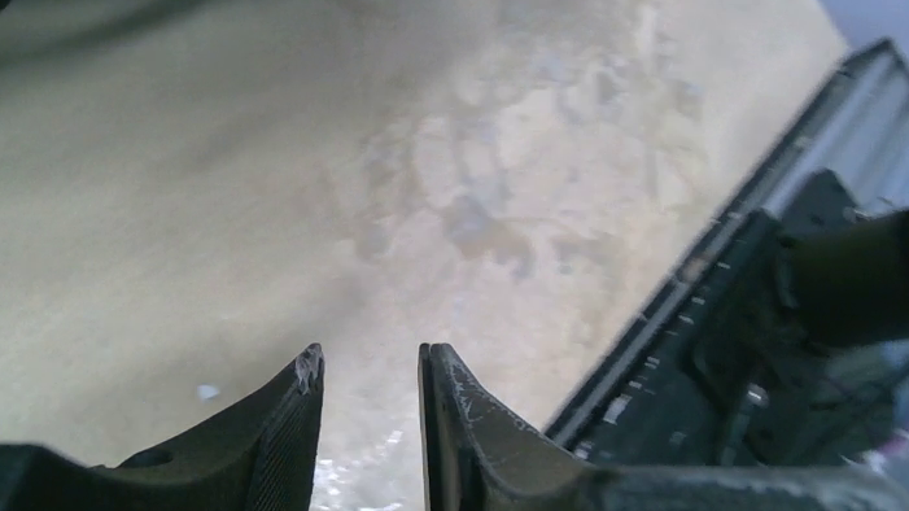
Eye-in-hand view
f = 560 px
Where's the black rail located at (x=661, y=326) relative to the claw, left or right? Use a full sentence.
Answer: To line up with the black rail located at (x=661, y=326), the gripper must shift right.
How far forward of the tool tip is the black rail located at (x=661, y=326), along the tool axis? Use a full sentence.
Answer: For the fingertips to be even with the black rail located at (x=661, y=326), the arm must advance 0.08 meters.
